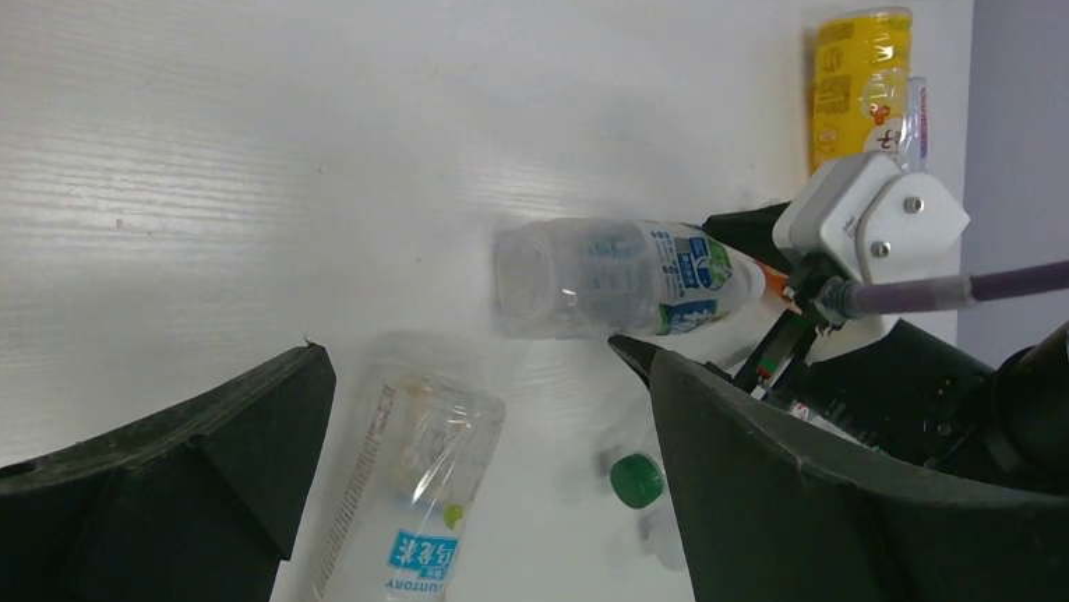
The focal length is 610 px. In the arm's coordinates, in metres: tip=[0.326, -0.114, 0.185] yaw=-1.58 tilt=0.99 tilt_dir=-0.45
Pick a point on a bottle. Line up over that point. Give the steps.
Bottle: pixel (596, 275)
Spot straight below the gripper: (308, 316)
Error right in the image ~ 0.141 m
Error up in the image ~ 0.020 m
Image right, in the arm's axes = (cos(yaw), sin(yaw)) = (cos(-1.58), sin(-1.58)) = (-0.009, -1.000)
Image up, in the arm's axes = (-sin(yaw), cos(yaw)) = (1.000, -0.009)
Move = error right * image right + error up * image up = 0.141 * (-0.009, -1.000) + 0.020 * (1.000, -0.009) = (0.019, -0.141) m
Target = tip + move = (0.326, -0.114) + (0.019, -0.141) = (0.345, -0.255) m
Length of the move = sqrt(0.019**2 + (-0.141)**2) = 0.142 m
Lined up already (within 0.02 m)? 0.142 >= 0.02, so no
